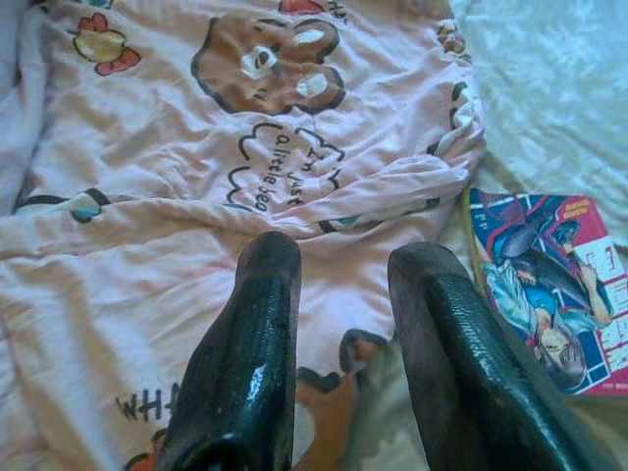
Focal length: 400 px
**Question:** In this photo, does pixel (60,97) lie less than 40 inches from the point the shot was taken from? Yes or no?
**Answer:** Yes.

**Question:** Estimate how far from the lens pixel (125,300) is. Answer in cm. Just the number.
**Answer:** 32.7

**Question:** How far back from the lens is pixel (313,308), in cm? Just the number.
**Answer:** 32.8

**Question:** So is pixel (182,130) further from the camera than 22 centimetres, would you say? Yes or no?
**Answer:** Yes.

